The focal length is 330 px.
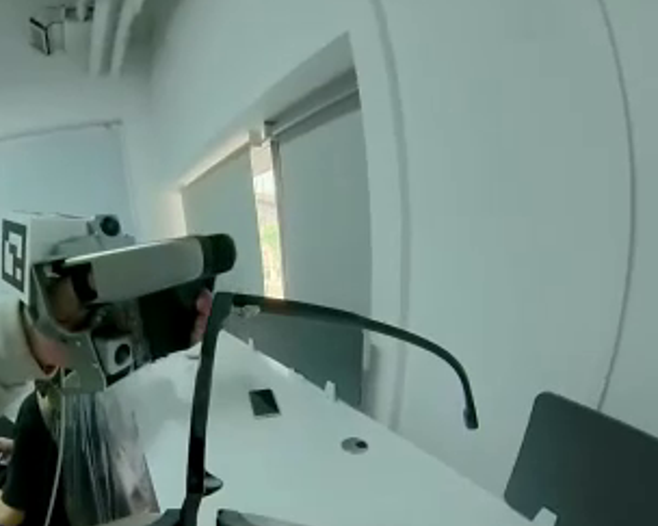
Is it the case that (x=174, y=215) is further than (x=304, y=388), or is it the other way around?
(x=174, y=215)

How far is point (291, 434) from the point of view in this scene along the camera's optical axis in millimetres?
772

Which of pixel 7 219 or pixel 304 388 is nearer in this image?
pixel 7 219

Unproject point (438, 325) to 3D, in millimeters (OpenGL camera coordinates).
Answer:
(261, -137, -798)

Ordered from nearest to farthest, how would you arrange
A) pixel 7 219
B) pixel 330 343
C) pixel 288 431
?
1. pixel 7 219
2. pixel 288 431
3. pixel 330 343

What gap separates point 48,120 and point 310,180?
214.8 cm

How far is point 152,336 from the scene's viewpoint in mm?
219

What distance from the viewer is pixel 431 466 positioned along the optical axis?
66.6 centimetres

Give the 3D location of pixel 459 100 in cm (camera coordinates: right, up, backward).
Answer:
(28.6, 34.1, -71.7)

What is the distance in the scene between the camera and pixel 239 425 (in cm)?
80.1

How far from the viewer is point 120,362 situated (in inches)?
7.97

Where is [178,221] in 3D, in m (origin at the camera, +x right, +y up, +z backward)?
(-1.183, 0.382, -2.505)

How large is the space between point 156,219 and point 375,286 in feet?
6.97

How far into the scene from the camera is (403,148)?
2.725 ft

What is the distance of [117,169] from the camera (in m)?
2.22

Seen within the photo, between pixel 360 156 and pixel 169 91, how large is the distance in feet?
5.42

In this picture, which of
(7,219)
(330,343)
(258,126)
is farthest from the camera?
(258,126)

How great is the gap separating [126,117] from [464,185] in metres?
2.57

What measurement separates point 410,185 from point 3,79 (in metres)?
2.90

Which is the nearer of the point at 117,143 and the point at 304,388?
the point at 304,388

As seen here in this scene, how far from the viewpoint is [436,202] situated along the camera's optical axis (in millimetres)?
788

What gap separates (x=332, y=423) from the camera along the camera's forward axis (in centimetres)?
83.1

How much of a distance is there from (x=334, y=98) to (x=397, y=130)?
0.48m
